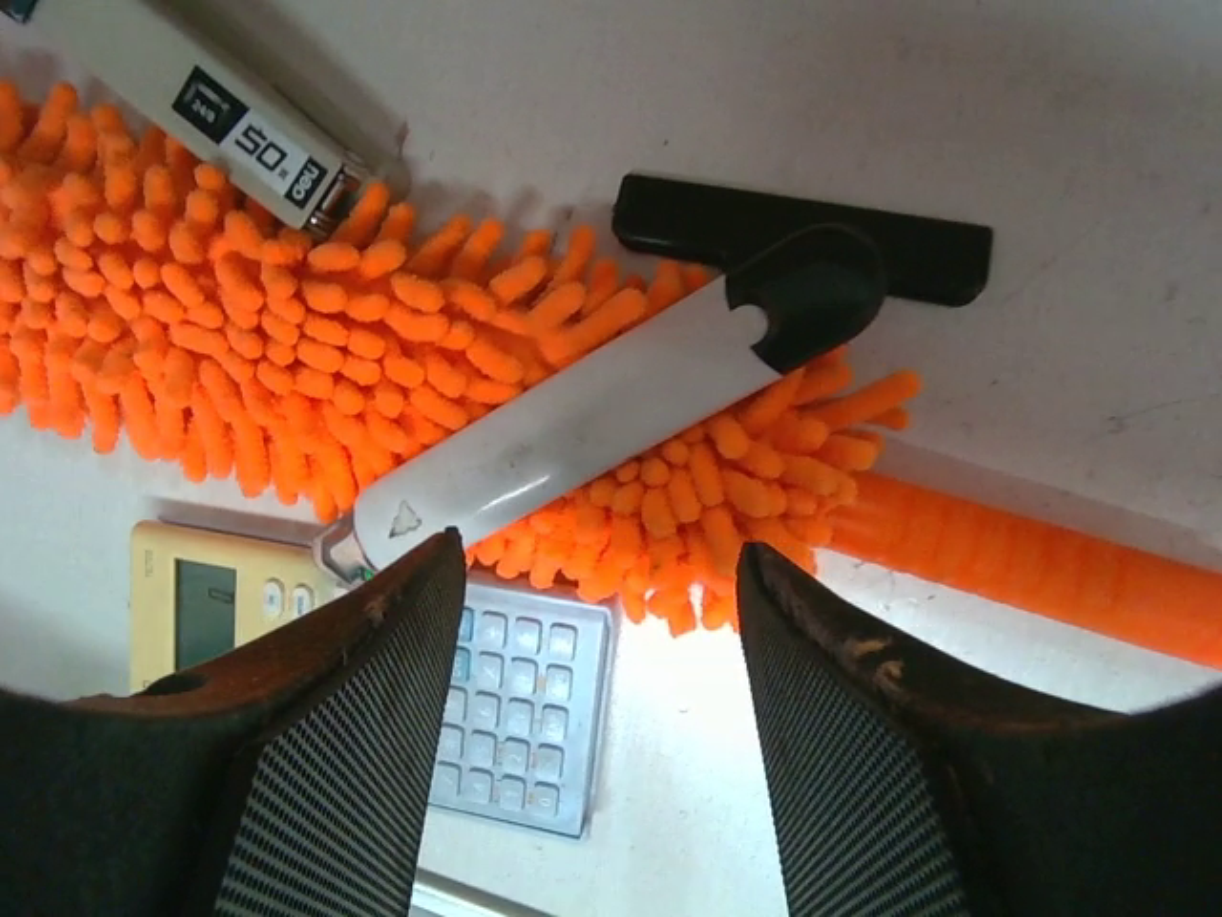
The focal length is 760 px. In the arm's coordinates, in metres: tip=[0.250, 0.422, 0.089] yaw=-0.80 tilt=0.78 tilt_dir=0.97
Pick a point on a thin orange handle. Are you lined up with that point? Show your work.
Thin orange handle: pixel (1070, 554)
Going straight down, the gripper lands at: (634, 517)
Gap right in the picture: about 0.108 m
Gap up in the picture: about -0.008 m
Picture right, in the arm's axes = (cos(yaw), sin(yaw)) = (cos(-0.80), sin(-0.80)) = (0.697, -0.717)
Picture up, in the arm's axes = (-sin(yaw), cos(yaw)) = (0.717, 0.697)
Move = gap right * picture right + gap up * picture up = 0.108 * (0.697, -0.717) + (-0.008) * (0.717, 0.697) = (0.070, -0.083) m
Goal = tip + move = (0.250, 0.422) + (0.070, -0.083) = (0.320, 0.339) m
Length of the move = sqrt(0.070^2 + (-0.083)^2) = 0.109 m
Lined up (within 0.02 m)? 0.109 >= 0.02, so no
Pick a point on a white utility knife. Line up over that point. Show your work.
White utility knife: pixel (573, 411)
Going straight down, the gripper lands at: (634, 517)
Gap right in the picture: about -0.014 m
Gap up in the picture: about 0.026 m
Picture right, in the arm's axes = (cos(yaw), sin(yaw)) = (cos(-0.80), sin(-0.80)) = (0.697, -0.717)
Picture up, in the arm's axes = (-sin(yaw), cos(yaw)) = (0.717, 0.697)
Move = gap right * picture right + gap up * picture up = -0.014 * (0.697, -0.717) + 0.026 * (0.717, 0.697) = (0.009, 0.028) m
Goal = tip + move = (0.250, 0.422) + (0.009, 0.028) = (0.259, 0.450) m
Length of the move = sqrt(0.009^2 + 0.028^2) = 0.029 m
Already lined up (within 0.02 m)? 0.029 >= 0.02, so no
